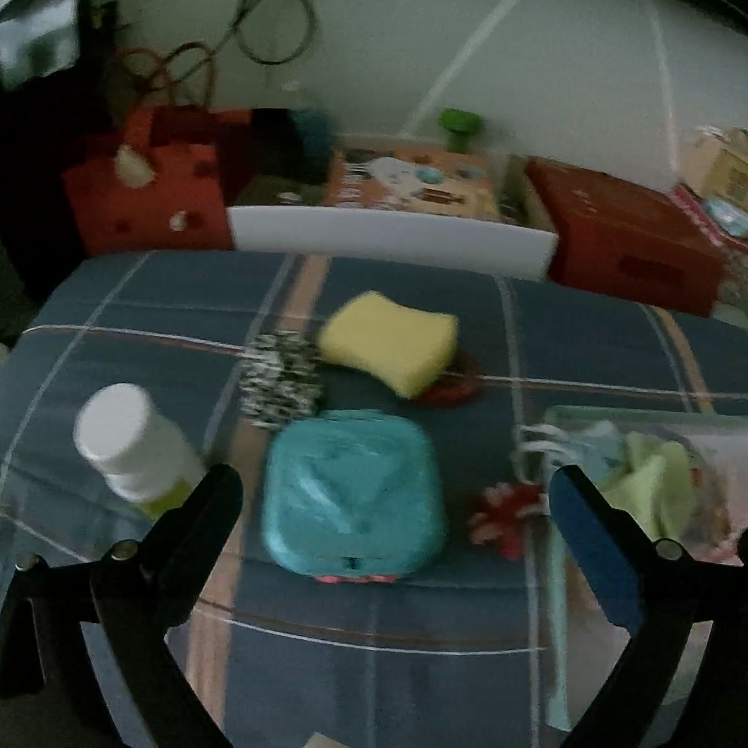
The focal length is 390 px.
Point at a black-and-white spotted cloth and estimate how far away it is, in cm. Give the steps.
Location: (280, 386)
Endpoints: (239, 382), (318, 378)
Size in the image = sqrt((318 - 239)**2 + (382 - 378)**2) = 79 px
True size ~ 6.0 cm
Depth = focal length * true size / size in the image = 390 * 6.0 / 79 = 29.6 cm
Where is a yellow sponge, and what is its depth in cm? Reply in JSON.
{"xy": [382, 338], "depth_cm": 29.6}
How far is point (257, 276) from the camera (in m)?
0.392
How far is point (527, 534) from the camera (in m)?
0.237
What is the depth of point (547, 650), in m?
0.183
